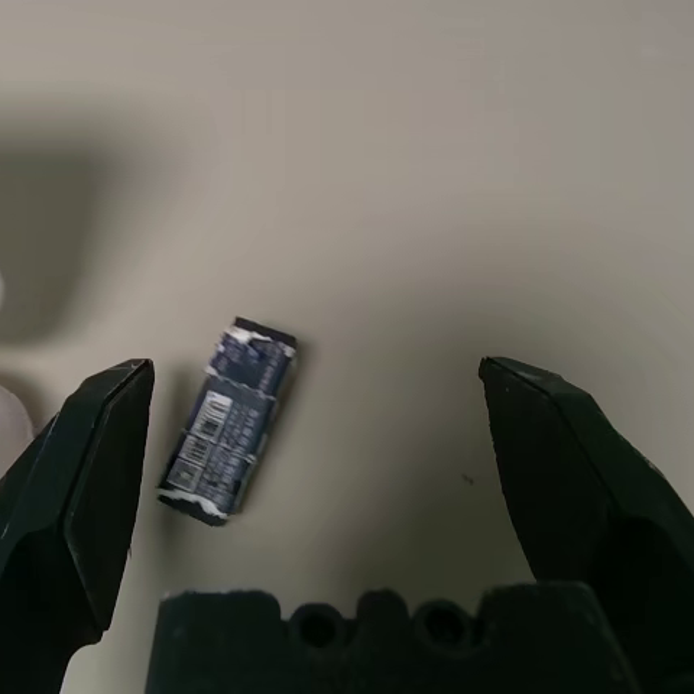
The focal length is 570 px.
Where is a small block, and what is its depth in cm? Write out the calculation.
Position in the image: (227, 420)
Edge pixels: (192, 516), (268, 327)
Apparent span = sqrt((268 - 192)^2 + (516 - 327)^2) = 204 px
Physical span ≈ 4.3 cm
Distance from the camera = focal length * physical span / apparent span = 570 * 4.3 / 204 = 12.0 cm
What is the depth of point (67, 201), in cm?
15.3
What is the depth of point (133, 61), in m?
0.167
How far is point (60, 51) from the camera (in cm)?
16.9
